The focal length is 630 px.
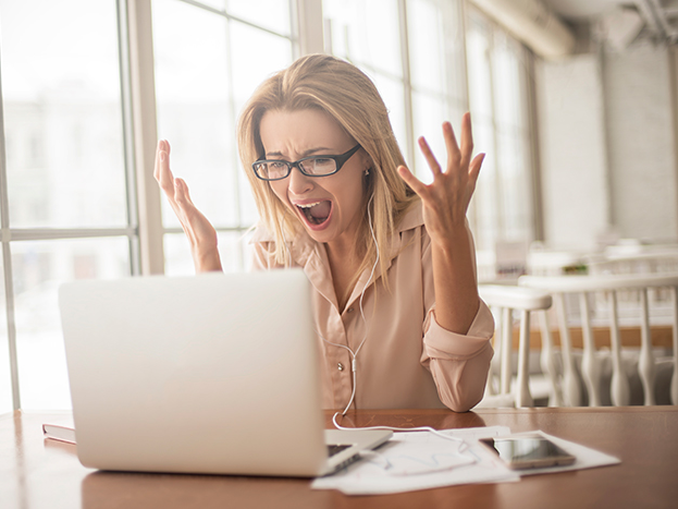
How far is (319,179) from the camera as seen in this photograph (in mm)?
1255

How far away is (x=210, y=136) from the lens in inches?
100.0

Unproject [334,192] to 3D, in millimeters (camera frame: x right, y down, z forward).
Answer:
(-9, -126, 1270)

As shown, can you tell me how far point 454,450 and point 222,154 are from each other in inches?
80.5

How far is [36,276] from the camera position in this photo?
70.0 inches

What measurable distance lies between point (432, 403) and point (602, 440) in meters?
0.52

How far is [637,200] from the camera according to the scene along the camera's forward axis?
7330 mm

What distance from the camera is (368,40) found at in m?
3.91

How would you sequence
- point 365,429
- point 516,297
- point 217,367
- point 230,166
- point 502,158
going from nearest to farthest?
point 217,367 < point 365,429 < point 516,297 < point 230,166 < point 502,158

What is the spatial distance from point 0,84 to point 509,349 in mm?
1496

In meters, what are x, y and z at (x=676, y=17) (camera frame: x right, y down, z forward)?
(3.58, -2.51, 6.72)

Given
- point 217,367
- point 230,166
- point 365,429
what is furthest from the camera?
point 230,166

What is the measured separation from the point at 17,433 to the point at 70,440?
15 centimetres

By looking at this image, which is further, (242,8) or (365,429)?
(242,8)

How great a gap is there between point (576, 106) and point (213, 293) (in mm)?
7512

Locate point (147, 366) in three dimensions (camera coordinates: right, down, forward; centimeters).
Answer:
(-22, 13, 71)

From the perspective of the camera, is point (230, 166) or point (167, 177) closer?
point (167, 177)

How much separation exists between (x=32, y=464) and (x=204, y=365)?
1.19ft

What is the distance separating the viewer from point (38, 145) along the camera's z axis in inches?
72.2

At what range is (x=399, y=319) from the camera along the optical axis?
1274 millimetres

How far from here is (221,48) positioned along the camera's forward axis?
8.55 ft

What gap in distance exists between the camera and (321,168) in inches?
49.2

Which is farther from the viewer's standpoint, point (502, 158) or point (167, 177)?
point (502, 158)
